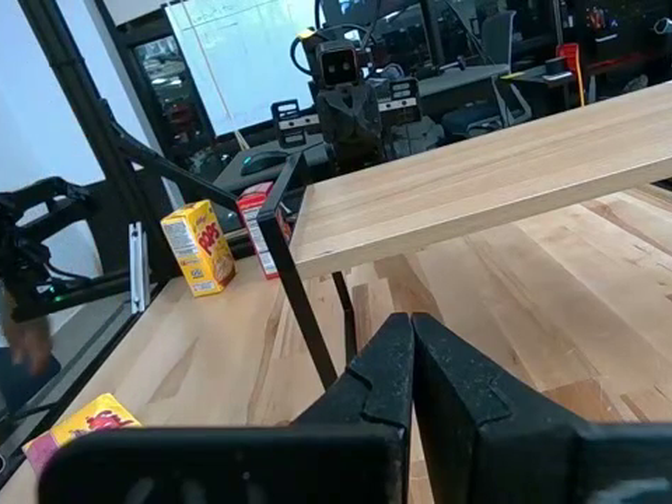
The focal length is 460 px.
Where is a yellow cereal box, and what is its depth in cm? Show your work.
Pixel: (192, 230)
Edges: (183, 207), (217, 292)
Span in pixels = sqrt((217 - 183)^2 + (292 - 207)^2) = 92 px
Real span: about 12.9 cm
Depth = focal length * real span / span in pixels = 460 * 12.9 / 92 = 64.5 cm
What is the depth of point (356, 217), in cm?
31.0
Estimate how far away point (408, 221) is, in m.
0.273
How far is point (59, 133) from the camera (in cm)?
241.8
